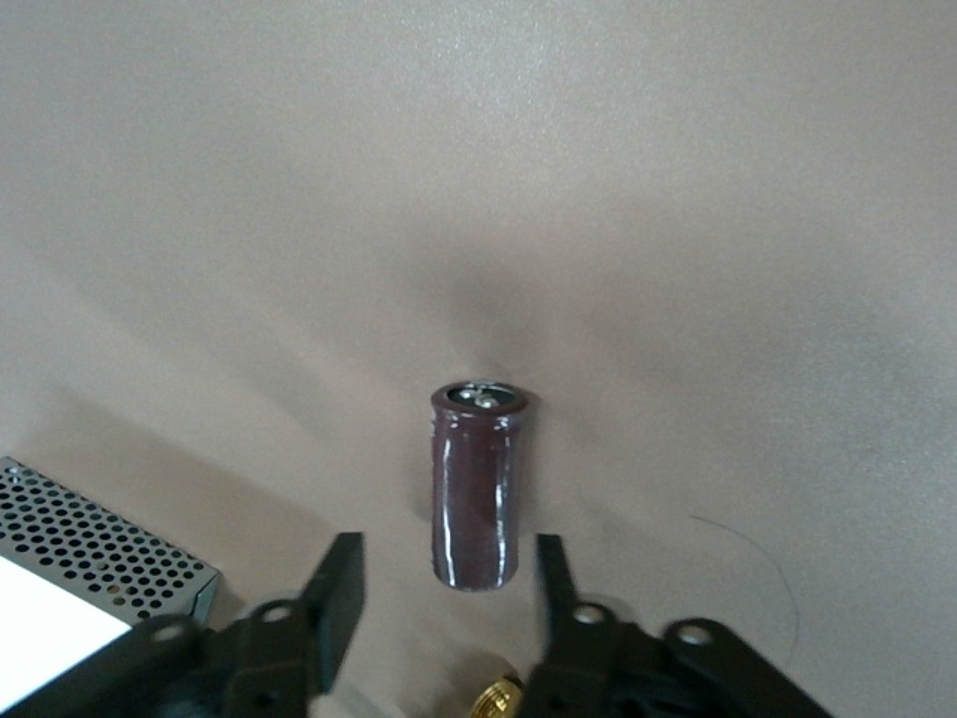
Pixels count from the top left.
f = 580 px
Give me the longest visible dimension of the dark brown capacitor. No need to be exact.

roughly 6 cm

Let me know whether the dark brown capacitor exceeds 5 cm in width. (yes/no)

no

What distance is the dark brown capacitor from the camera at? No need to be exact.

roughly 17 cm

